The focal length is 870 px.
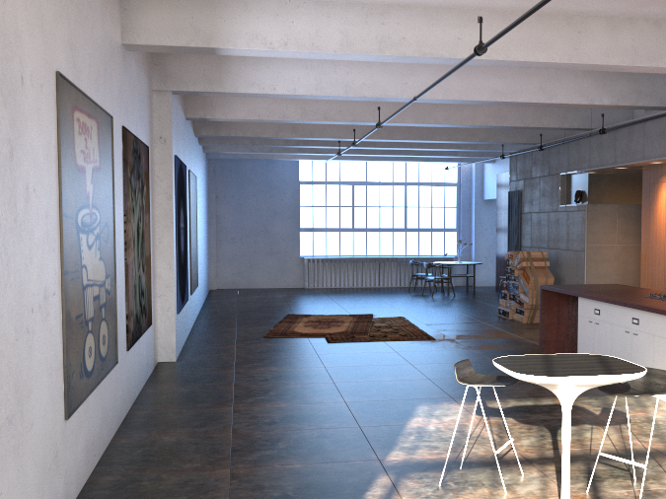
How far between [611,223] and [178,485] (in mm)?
10522

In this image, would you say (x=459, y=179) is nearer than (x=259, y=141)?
No

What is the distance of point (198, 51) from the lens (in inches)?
347

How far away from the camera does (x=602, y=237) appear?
1458 cm

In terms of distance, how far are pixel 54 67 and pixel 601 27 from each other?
581 cm

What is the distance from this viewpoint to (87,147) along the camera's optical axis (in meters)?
6.48

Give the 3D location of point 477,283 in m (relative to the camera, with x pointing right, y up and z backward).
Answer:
(4.15, -0.98, -24.90)

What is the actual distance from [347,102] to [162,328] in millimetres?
5163

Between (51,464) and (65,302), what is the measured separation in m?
1.01

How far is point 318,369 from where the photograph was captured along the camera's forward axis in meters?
10.8

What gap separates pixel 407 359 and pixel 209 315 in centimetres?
689

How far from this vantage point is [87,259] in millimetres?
6393

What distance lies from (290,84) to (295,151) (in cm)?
955

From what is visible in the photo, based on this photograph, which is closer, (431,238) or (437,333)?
(437,333)

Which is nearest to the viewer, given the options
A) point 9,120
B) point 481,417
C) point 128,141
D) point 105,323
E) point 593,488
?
point 9,120

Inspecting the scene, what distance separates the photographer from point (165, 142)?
11509 millimetres

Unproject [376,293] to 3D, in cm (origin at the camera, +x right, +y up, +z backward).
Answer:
(113, -114, -2263)

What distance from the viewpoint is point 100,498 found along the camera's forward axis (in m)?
5.83

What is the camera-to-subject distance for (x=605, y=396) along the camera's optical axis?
346 inches

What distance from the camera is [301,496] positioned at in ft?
18.8

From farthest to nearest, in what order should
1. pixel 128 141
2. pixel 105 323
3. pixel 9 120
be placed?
pixel 128 141 > pixel 105 323 > pixel 9 120

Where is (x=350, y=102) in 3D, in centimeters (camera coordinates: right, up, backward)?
(30, 242, -1454)

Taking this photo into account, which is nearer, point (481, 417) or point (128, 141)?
point (481, 417)
